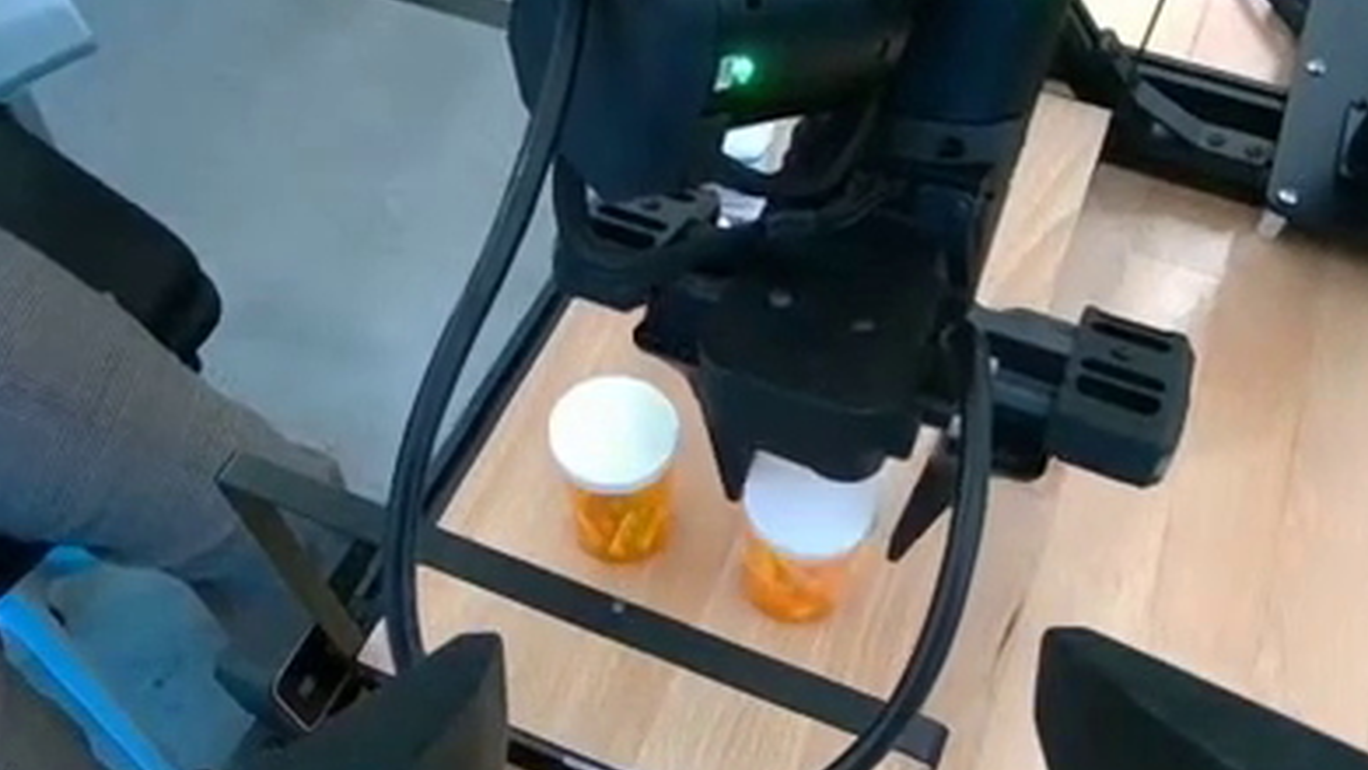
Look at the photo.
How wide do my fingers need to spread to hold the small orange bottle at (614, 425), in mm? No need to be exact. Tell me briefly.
About 36 millimetres across.
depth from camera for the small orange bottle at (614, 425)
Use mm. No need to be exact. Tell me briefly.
Approximately 391 millimetres.
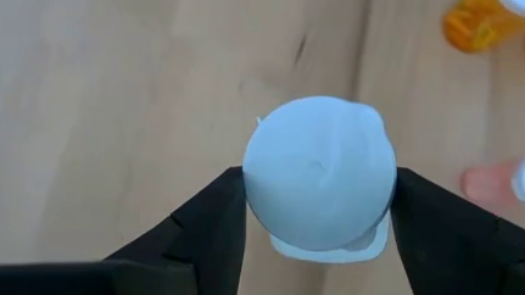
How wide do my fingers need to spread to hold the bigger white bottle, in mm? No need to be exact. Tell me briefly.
About 39 millimetres across.
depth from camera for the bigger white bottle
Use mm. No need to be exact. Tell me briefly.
Approximately 101 millimetres.
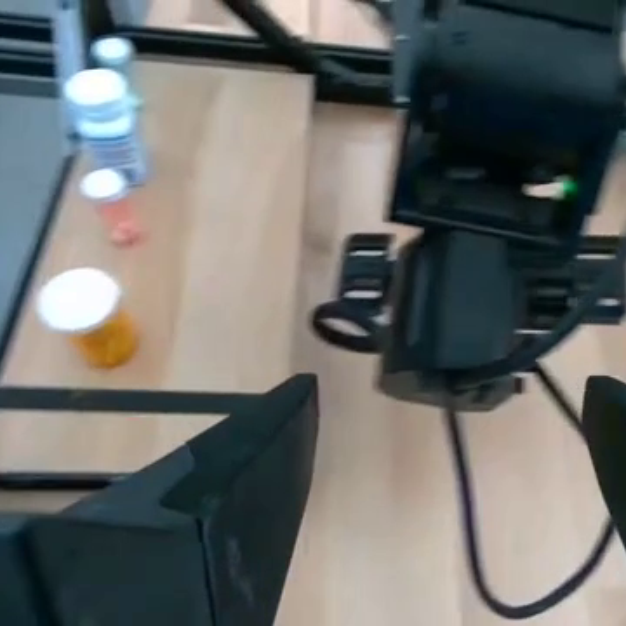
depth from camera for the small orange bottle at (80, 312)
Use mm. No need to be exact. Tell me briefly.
Approximately 341 millimetres.
